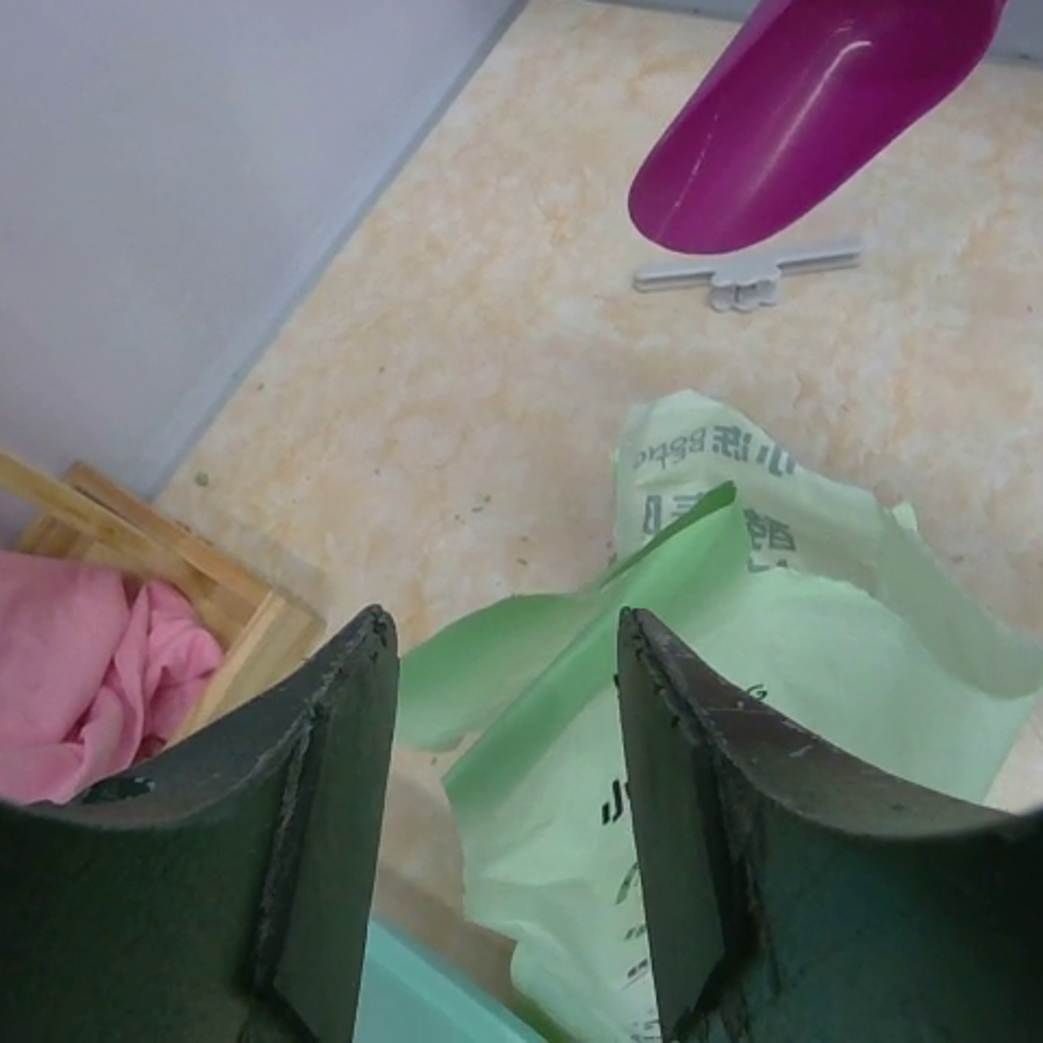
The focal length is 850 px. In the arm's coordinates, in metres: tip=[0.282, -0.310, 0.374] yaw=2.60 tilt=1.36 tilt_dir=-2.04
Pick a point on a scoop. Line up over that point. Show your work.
Scoop: at (822, 81)
Where the gripper would land: (729, 855)
Offset right in the image: about 0.081 m
Offset up in the image: about 0.182 m
Image right, in the arm's axes = (cos(yaw), sin(yaw)) = (cos(2.60), sin(2.60)) = (-0.857, 0.516)
Image up, in the arm's axes = (-sin(yaw), cos(yaw)) = (-0.516, -0.857)
Move = offset right * image right + offset up * image up = 0.081 * (-0.857, 0.516) + 0.182 * (-0.516, -0.857) = (-0.163, -0.114) m
New position = tip + move = (0.282, -0.310) + (-0.163, -0.114) = (0.119, -0.424) m
Distance to move = sqrt((-0.163)^2 + (-0.114)^2) = 0.199 m
Lined up before moving (within 0.02 m)? 0.199 >= 0.02, so no
